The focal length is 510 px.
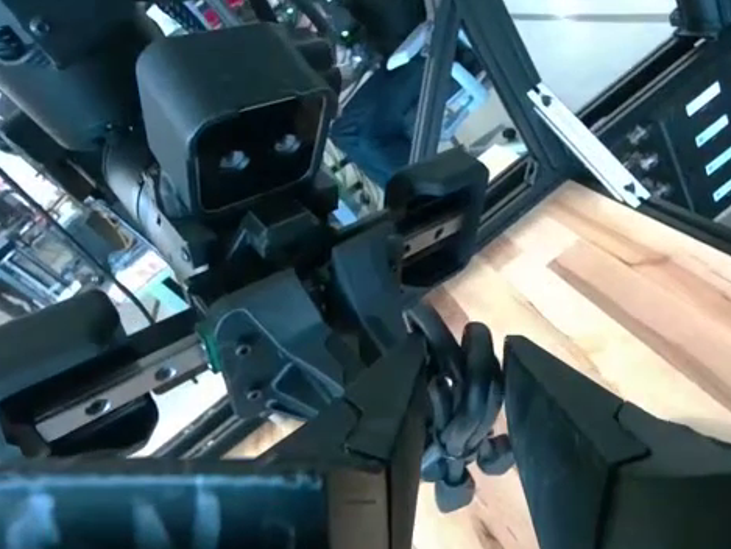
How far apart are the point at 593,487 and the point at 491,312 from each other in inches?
16.68

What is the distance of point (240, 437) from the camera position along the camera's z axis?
1.920 ft

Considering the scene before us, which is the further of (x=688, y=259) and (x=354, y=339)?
(x=688, y=259)

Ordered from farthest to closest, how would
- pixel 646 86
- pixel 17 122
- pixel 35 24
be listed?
1. pixel 646 86
2. pixel 17 122
3. pixel 35 24

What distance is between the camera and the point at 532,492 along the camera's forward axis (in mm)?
83

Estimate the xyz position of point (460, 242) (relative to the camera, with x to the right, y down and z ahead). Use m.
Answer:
(0.046, -0.015, 0.241)

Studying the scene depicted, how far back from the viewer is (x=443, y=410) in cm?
11.3

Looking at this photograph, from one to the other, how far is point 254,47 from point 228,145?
0.106 feet

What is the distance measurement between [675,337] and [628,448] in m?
0.336

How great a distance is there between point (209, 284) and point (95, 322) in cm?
3.4

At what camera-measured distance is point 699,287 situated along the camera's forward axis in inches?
13.73

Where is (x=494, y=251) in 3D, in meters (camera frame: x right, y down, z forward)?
(0.141, -0.025, 0.536)

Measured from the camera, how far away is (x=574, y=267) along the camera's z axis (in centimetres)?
44.6

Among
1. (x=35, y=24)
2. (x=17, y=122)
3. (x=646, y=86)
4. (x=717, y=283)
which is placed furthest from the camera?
(x=646, y=86)

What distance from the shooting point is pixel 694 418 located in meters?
0.291

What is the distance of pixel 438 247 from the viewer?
24.0 cm

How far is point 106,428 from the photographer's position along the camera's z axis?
6.76 inches

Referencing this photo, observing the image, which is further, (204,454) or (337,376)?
(204,454)

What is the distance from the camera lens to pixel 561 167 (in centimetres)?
53.1

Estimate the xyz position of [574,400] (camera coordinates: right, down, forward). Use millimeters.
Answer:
(31, 18, 71)

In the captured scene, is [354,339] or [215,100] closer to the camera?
[215,100]

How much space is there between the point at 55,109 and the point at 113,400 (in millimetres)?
105

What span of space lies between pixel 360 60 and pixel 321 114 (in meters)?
1.624
